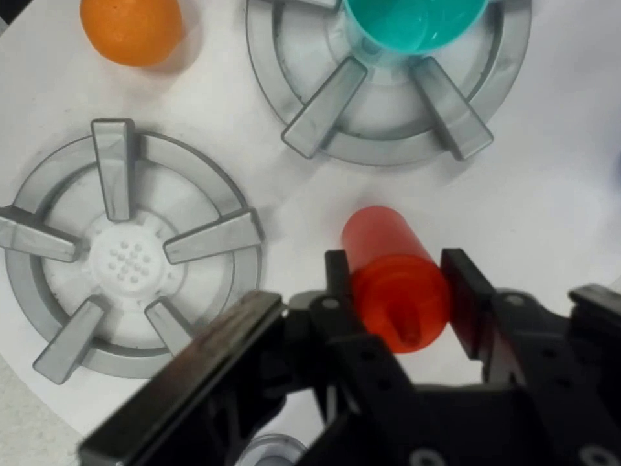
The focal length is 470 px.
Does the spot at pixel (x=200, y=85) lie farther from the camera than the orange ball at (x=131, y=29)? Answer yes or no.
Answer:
Yes
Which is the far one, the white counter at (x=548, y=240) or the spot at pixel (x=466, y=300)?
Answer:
The white counter at (x=548, y=240)
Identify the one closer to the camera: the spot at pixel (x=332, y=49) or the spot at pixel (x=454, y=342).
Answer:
The spot at pixel (x=332, y=49)
